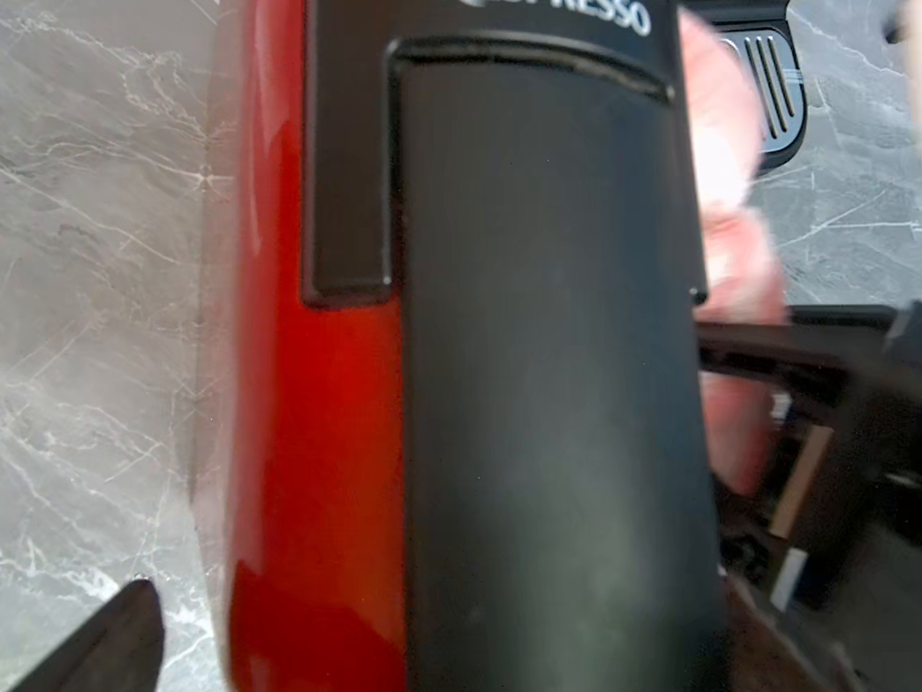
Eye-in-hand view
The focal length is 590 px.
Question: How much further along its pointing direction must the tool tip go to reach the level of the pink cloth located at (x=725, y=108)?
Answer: ~96 millimeters

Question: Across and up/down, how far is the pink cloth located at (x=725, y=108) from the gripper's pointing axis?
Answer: 76 millimeters right / 54 millimeters up

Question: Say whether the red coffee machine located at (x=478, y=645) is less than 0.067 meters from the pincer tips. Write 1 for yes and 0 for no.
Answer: 1

